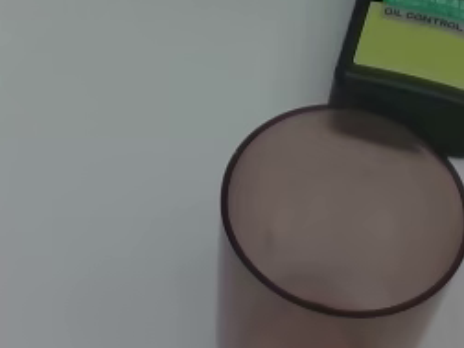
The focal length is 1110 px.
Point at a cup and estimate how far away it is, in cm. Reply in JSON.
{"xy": [347, 220], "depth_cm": 36.3}
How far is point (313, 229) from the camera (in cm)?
37.2
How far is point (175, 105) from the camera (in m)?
0.46
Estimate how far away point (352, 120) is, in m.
0.33
